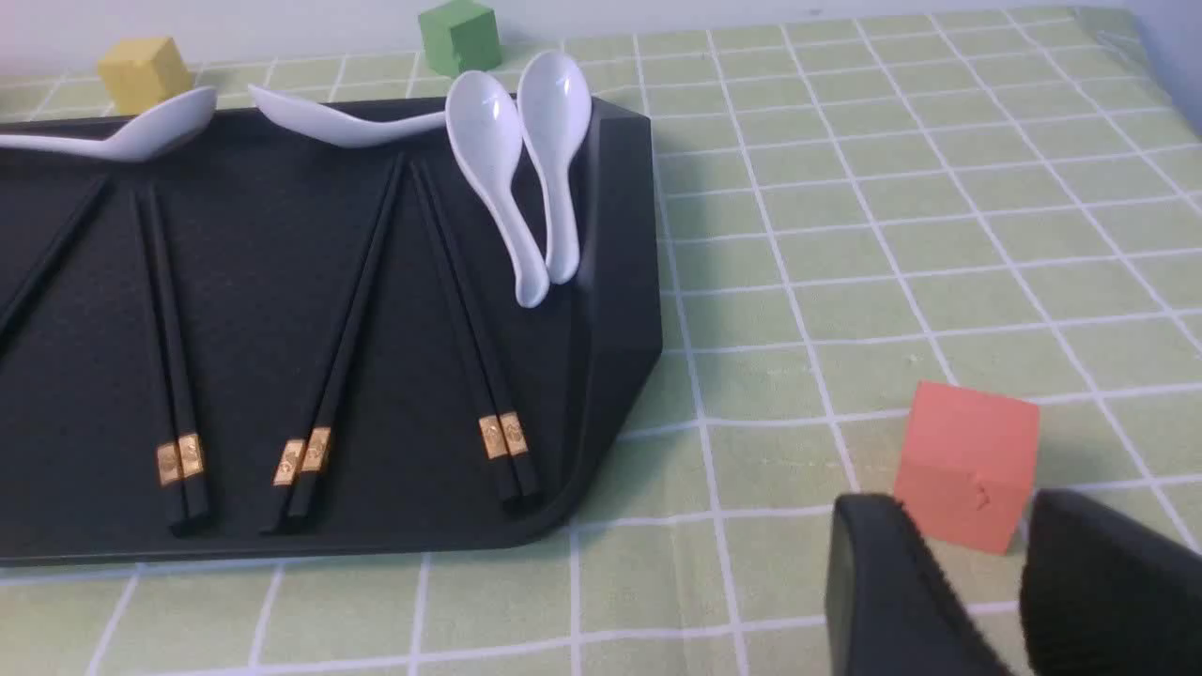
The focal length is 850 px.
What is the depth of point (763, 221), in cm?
42.4
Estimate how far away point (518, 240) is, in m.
0.383
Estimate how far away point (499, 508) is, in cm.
29.9
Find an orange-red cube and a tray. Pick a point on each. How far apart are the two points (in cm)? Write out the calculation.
Orange-red cube: at (968, 460), depth ≈ 26.6 cm
Tray: at (621, 311), depth ≈ 33.3 cm
Difference in the image plane ≈ 11.9 cm
Depth difference = 33.3 - 26.6 = 6.7 cm
Straight-line distance = √(difference in the image plane² + depth difference²) = √(11.9² + 6.7²) = 13.7 cm
